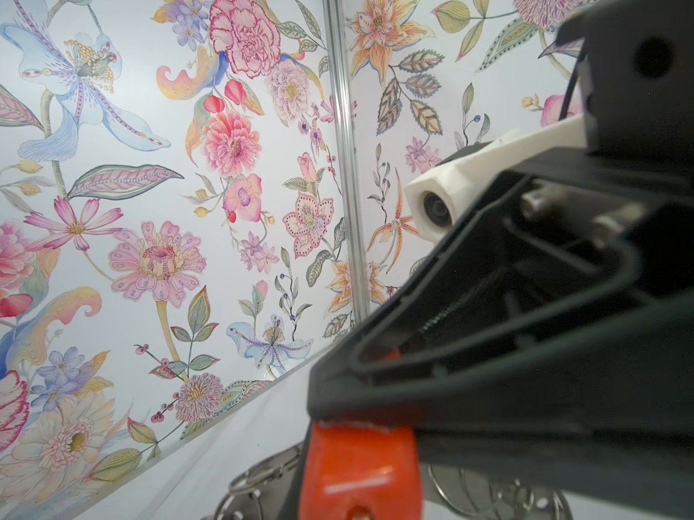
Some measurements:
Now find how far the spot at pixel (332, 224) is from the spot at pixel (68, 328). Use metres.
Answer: around 0.572 metres
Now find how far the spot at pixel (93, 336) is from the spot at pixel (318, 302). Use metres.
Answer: around 0.474 metres
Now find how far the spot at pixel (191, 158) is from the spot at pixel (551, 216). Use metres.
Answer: around 0.593 metres
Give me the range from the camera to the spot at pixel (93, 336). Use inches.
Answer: around 17.1 inches
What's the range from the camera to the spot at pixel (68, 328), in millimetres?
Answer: around 412 millimetres
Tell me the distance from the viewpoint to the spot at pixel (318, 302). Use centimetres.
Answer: around 78.9 centimetres
